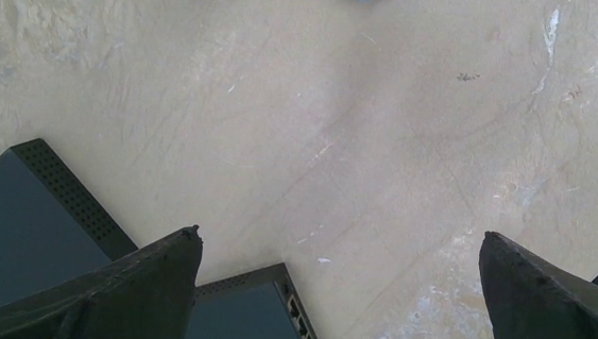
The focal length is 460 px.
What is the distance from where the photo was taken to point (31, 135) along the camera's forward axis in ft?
1.077

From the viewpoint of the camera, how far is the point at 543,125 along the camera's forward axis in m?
0.243

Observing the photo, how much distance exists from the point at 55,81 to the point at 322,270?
209 mm

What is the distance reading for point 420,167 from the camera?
0.880 ft

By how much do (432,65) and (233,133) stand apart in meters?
0.128

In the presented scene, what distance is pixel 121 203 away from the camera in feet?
1.075

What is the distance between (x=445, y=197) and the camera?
27.0 centimetres

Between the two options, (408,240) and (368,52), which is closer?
(368,52)

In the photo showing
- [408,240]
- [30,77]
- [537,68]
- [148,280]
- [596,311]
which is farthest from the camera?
[30,77]

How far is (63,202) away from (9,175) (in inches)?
1.39

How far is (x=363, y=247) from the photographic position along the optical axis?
0.962ft

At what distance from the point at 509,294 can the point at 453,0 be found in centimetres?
17.8

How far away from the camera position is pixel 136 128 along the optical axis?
30.7cm

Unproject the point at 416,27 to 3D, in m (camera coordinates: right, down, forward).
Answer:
(0.065, -0.079, 0.245)

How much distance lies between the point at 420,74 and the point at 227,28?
115mm

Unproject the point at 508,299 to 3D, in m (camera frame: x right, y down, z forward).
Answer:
(0.054, 0.034, 0.112)

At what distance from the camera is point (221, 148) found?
0.297 meters

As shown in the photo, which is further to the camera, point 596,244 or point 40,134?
point 40,134

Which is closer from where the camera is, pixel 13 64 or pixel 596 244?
pixel 596 244

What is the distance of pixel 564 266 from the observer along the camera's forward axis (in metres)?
0.263

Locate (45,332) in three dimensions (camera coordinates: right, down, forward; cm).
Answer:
(-4.0, 2.6, 8.0)

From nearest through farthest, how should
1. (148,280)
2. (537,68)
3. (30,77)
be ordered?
(148,280) < (537,68) < (30,77)

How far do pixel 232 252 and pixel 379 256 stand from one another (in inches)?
3.93
